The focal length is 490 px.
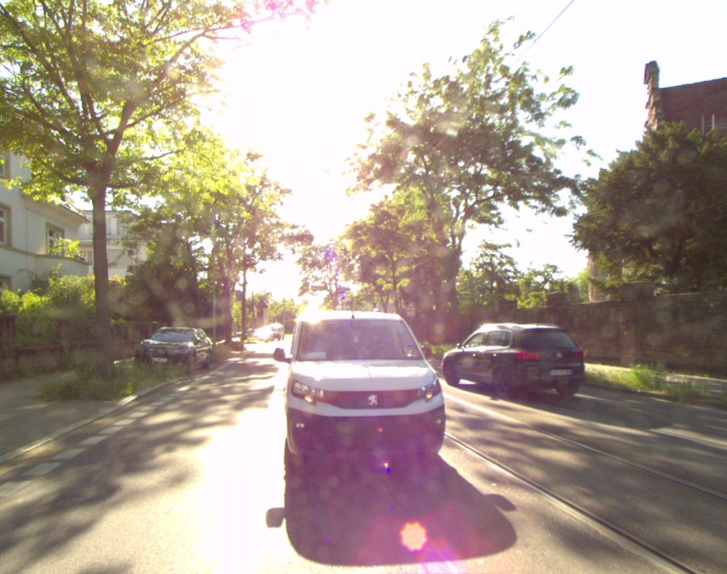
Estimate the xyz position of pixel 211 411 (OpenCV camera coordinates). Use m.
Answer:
(-3.13, 2.56, 9.70)

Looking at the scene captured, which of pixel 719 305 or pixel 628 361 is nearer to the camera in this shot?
pixel 719 305

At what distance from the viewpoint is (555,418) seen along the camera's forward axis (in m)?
8.80

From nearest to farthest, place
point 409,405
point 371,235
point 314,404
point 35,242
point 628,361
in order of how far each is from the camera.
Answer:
1. point 314,404
2. point 409,405
3. point 628,361
4. point 35,242
5. point 371,235

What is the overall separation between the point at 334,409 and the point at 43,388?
431 inches

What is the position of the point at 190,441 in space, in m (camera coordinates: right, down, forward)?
(-2.62, 2.34, 7.10)

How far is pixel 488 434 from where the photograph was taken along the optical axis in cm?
741

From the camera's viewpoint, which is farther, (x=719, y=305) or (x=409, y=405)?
(x=719, y=305)

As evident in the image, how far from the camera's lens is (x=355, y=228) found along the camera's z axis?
32.7 metres

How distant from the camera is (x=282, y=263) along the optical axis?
45.4 meters

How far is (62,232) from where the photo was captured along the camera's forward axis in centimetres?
2716

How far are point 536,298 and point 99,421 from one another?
2867 inches

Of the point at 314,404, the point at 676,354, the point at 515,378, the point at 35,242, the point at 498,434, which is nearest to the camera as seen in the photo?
the point at 314,404

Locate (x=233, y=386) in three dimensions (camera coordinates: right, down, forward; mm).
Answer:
(-3839, 2941, 14003)

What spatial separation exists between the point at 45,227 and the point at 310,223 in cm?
2413

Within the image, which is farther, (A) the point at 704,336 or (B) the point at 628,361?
(B) the point at 628,361

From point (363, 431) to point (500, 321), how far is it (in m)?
22.0

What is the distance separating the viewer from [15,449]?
21.5ft

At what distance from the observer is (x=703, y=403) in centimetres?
957

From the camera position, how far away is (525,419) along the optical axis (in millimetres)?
8679

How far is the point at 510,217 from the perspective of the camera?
24889 mm

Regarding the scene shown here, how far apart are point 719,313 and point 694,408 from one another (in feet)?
14.7

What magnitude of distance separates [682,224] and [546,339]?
12030 millimetres
